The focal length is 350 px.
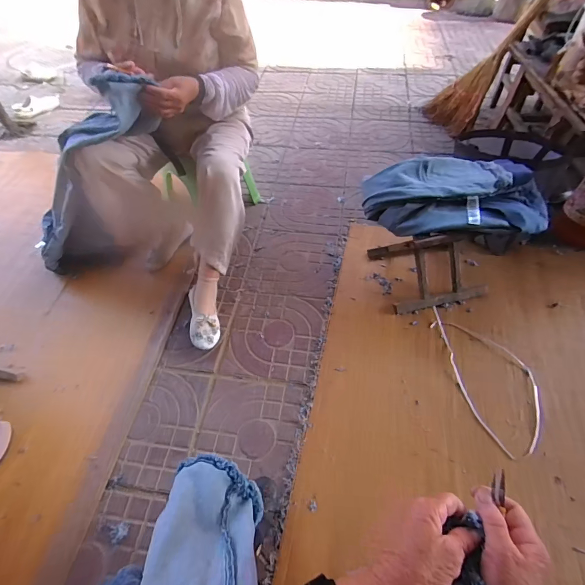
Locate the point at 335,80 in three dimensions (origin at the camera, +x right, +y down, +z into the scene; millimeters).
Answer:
(242, -1207, 2007)

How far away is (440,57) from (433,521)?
2479 millimetres

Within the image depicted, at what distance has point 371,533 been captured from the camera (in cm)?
74.8

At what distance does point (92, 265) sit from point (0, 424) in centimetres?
51.6

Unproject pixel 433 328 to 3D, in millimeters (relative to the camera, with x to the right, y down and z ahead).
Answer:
(414, 107, 1034)

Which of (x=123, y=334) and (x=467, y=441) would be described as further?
(x=123, y=334)

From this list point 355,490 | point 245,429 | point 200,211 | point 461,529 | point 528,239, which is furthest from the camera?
point 528,239

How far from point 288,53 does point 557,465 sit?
2.384m

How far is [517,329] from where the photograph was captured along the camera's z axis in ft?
3.273

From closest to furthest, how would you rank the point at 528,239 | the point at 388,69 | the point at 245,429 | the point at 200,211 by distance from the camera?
the point at 245,429
the point at 200,211
the point at 528,239
the point at 388,69

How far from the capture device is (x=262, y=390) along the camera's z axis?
95.7cm

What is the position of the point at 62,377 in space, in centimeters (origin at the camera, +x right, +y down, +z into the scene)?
(-65.2, 24.1, 100.3)

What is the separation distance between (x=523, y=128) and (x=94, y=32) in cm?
132.4

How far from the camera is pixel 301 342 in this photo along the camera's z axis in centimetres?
103.6

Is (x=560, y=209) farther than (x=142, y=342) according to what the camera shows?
Yes

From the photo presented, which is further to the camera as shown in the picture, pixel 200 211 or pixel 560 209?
pixel 560 209

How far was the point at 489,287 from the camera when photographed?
108.7cm

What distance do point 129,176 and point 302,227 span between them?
0.607 m

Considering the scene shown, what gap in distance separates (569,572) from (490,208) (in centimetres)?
75.3

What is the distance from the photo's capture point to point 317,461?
32.81 inches

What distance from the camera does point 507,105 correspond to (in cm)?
129.8

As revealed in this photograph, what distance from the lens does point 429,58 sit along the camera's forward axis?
2071 mm

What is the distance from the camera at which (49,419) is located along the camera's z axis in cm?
93.1
